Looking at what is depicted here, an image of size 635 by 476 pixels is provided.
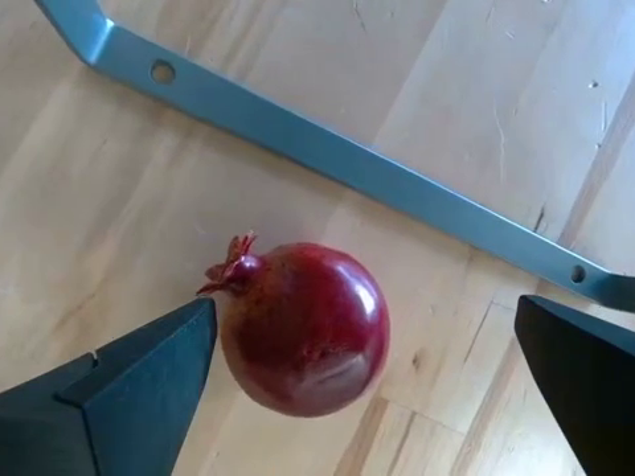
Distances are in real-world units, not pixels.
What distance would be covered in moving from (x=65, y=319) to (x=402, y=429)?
118mm

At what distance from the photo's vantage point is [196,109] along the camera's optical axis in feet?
0.43

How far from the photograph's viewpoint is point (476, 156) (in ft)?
0.52

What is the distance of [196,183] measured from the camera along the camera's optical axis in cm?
13.4

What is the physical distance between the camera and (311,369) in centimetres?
10.4

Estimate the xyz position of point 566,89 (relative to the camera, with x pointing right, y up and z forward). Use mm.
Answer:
(101, 60, 168)

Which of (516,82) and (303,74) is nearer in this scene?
(303,74)

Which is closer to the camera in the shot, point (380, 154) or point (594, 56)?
point (380, 154)

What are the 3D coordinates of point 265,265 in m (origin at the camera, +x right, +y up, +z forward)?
(-0.013, -0.007, 0.111)

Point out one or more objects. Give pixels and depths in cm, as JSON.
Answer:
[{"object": "dark red pomegranate", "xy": [304, 329], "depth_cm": 10.3}]

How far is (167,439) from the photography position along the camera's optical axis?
0.268 ft

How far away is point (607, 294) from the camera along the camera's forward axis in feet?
0.56

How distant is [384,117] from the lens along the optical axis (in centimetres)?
14.9

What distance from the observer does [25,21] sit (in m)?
0.12

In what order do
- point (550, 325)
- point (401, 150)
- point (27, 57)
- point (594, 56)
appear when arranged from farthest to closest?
1. point (594, 56)
2. point (401, 150)
3. point (27, 57)
4. point (550, 325)

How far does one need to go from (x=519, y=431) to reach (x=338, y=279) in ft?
0.39

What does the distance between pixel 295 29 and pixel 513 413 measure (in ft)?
0.54

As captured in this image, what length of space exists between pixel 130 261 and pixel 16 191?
0.04 metres
